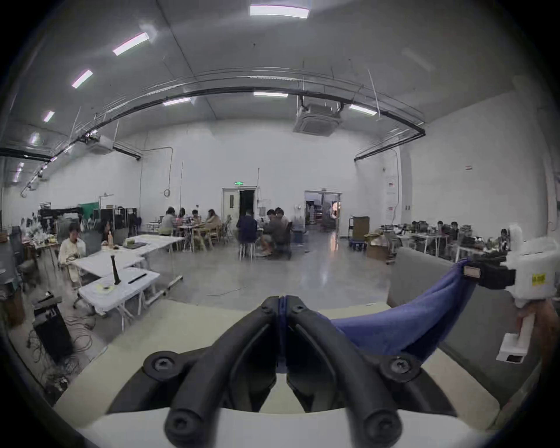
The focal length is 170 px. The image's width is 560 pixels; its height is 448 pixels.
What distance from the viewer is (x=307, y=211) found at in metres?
7.37

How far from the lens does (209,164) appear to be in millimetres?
6451

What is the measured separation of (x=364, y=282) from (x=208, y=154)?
23.846 feet

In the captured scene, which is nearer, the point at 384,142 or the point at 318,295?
the point at 318,295

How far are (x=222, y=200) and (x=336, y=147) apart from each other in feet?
18.55

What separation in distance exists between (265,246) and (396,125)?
7.54 m

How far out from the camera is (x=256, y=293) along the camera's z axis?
7.752 feet

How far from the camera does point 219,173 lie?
21.475 feet

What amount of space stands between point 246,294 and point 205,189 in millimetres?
5597

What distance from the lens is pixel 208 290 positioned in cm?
227.7

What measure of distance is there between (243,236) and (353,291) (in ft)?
8.38

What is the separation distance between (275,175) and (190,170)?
12.422 ft

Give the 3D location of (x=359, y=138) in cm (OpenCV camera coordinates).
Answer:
(394.9, -426.9, 698.9)

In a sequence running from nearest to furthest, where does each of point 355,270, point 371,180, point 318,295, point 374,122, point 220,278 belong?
point 318,295, point 220,278, point 355,270, point 374,122, point 371,180

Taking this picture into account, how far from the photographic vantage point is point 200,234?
431.7cm

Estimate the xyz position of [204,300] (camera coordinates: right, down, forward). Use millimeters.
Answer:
(-1043, 1045, 1978)

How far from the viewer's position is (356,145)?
7.02 meters

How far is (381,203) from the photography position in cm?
742.0

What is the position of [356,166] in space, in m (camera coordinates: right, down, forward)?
(3.657, -2.803, 7.132)

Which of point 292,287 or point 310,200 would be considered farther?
point 310,200

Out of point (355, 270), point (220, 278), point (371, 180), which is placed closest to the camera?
point (220, 278)

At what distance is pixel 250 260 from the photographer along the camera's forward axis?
13.251ft
